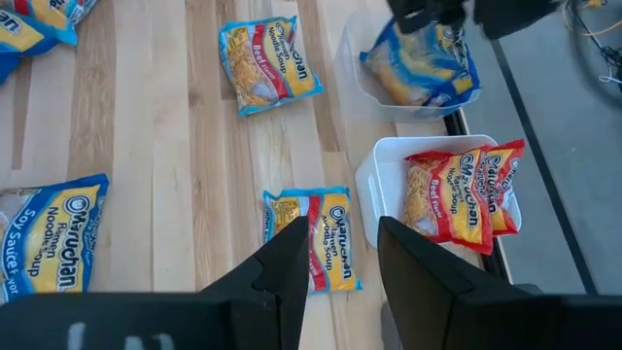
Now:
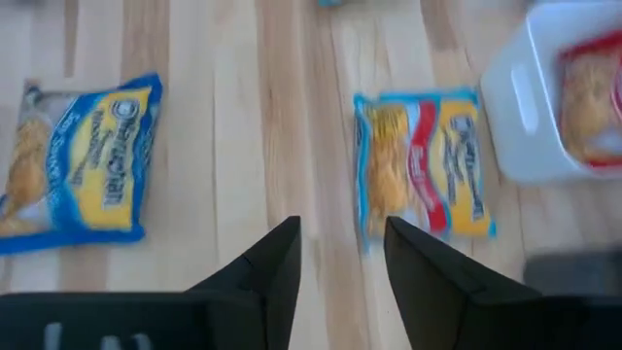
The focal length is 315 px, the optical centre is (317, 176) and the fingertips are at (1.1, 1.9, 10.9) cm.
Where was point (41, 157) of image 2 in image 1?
out of view
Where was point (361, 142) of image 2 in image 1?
[268, 225]
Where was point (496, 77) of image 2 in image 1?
[362, 178]
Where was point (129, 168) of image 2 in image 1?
[80, 254]
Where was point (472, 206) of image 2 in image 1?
[343, 270]
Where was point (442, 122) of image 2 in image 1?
[324, 211]
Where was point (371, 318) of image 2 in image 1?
out of view
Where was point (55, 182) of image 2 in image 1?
[13, 270]
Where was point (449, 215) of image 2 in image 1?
[327, 277]
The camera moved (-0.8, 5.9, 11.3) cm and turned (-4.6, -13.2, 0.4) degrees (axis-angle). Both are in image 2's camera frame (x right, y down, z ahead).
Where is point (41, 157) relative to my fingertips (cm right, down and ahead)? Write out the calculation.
Same point in image 1: out of view, so can't triangulate
Depth: about 24.1 cm
Right of the camera: about -21.5 cm
Down from the camera: about -1.5 cm
From the fingertips = (right, down, depth) - fingertips = (-21.5, -1.5, 24.1) - (1.1, 1.9, 10.9) = (-22.6, -3.4, 13.2) cm
Between the fingers? no
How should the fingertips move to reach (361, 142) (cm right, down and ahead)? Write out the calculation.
Same point in image 1: (268, 225)
Lens distortion: small
Without the rotation = (268, 225) rotated by (4.6, 13.2, -0.4) degrees = (341, 199)
Parallax in y = 199 - 142 = 57 px
Pixels from centre = 199 - 176 = 23 px
Depth = (focal length * move down - pixels from centre * move ahead) / parallax = (315 * 5.9 - 23 * 11.3) / 57 = (1858.5 - 259.9) / 57 = 1598.6 / 57 = 28.0 cm
Right of the camera = (x - centre x) * depth / focal length = (361 - 317) * 28.0 / 315 = 3.9 cm
Down from the camera = (y - centre y) * depth / focal length = (142 - 176) * 28.0 / 315 = -3.0 cm
From the fingertips = (right, down, depth) - fingertips = (3.9, -3.0, 28.0) - (1.1, 1.9, 10.9) = (2.8, -4.9, 17.1) cm
Between the fingers? no
